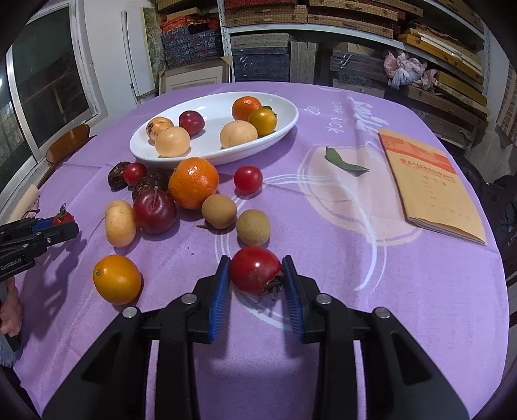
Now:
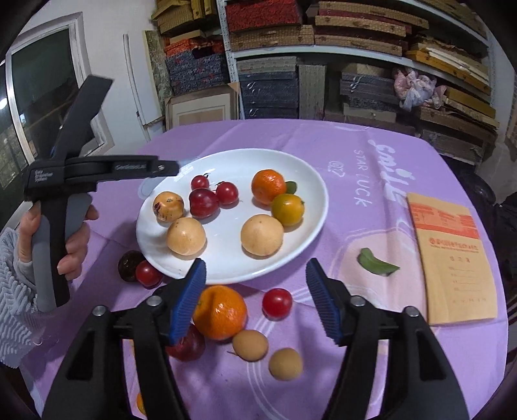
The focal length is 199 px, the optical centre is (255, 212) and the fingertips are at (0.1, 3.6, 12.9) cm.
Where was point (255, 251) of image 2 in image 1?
[232, 144]
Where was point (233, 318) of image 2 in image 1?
[203, 182]
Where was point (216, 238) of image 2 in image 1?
[199, 147]
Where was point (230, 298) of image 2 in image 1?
[202, 165]
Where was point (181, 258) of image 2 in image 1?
[165, 157]
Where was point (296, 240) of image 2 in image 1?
[268, 138]
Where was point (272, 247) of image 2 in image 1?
[246, 140]
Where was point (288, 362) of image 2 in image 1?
[255, 219]
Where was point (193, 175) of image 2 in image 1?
[184, 110]
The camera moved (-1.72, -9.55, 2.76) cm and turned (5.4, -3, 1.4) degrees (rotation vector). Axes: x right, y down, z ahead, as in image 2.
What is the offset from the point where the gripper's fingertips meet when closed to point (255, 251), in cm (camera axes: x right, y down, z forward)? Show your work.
Match in image 1: (232, 144)
Lens distortion: small
With the camera's turn undone = (232, 144) rotated by (-5.4, 3, -1.4) degrees = (242, 165)
Disparity in y = 165 − 251 = -86 px
Pixels from centre = 165 − 212 = -47 px
Depth = (focal length × move down − pixels from centre × move ahead) ÷ disparity = (199 × (-9.55) − (-47) × 2.76) ÷ (-86) = (-1900.45 − (-129.72)) ÷ (-86) = -1770.73 ÷ (-86) = 20.6 cm
Right of the camera = (x − centre x) × depth ÷ focal length = (255 − 255) × 20.6 ÷ 199 = 0.0 cm
Down from the camera = (y − centre y) × depth ÷ focal length = (251 − 212) × 20.6 ÷ 199 = 4.0 cm
From the fingertips = (right, down, depth) − fingertips = (0.0, 4.0, 20.6) − (0.1, 3.6, 12.9) = (-0.1, 0.4, 7.7) cm
Between the fingers? no
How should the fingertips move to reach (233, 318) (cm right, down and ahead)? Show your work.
Match in image 1: (203, 182)
Lens distortion: too large to triangulate
Depth ≈ 13.6 cm
Right of the camera ≈ -1.7 cm
Down from the camera ≈ 8.1 cm
From the fingertips = (right, down, depth) − fingertips = (-1.7, 8.1, 13.6) − (0.1, 3.6, 12.9) = (-1.8, 4.5, 0.7) cm
Between the fingers? no
